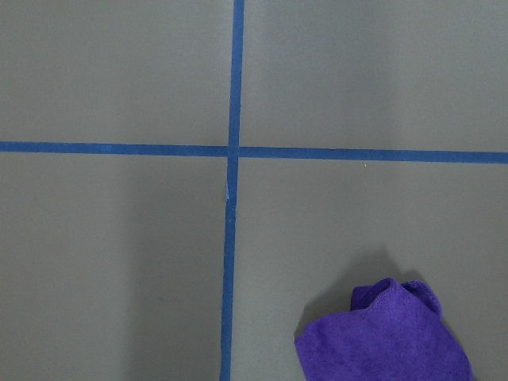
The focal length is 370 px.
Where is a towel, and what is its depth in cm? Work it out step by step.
Location: (392, 337)
Edges: (305, 329), (447, 329)
Size in pixels = 447 - 305 = 142 px
Actual size ≈ 12.0 cm
Depth = focal length * actual size / size in pixels = 370 * 12.0 / 142 = 31.3 cm
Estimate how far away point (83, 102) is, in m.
0.351
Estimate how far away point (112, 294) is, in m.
0.345
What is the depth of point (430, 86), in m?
0.333
